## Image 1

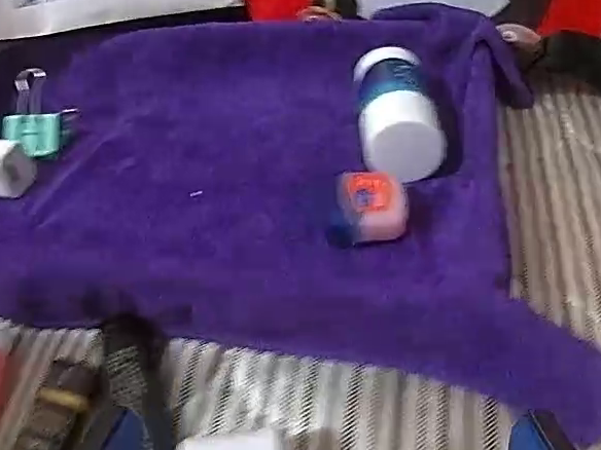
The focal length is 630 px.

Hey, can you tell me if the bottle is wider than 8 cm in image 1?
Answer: Nope.
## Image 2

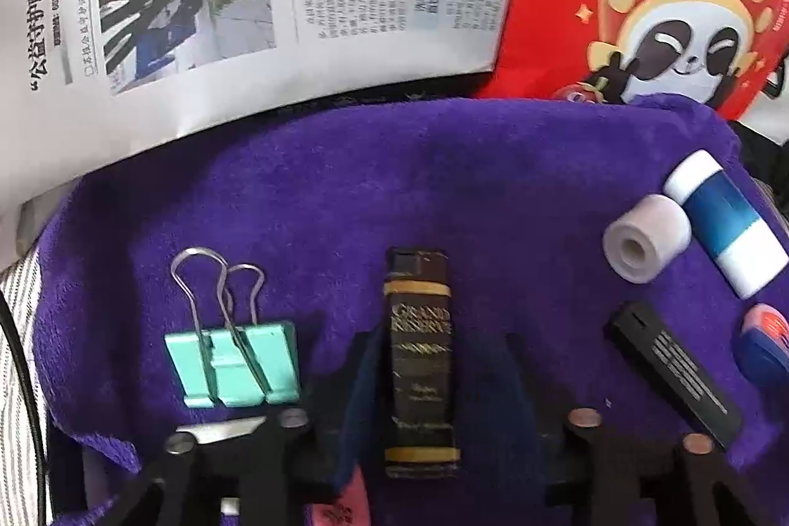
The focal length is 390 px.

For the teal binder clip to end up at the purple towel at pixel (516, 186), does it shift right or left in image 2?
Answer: Right.
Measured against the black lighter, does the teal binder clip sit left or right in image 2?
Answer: Left.
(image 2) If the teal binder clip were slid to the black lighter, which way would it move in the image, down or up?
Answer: Down.
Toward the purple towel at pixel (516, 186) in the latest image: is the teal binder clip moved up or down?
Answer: Up.
